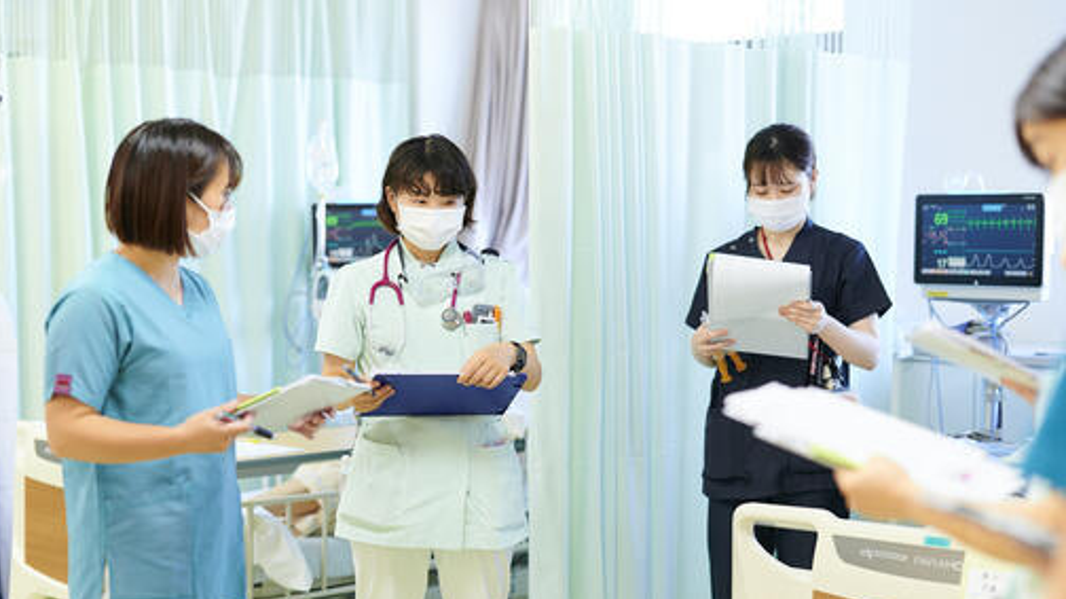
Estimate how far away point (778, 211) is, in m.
4.241
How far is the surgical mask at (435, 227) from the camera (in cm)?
389.0
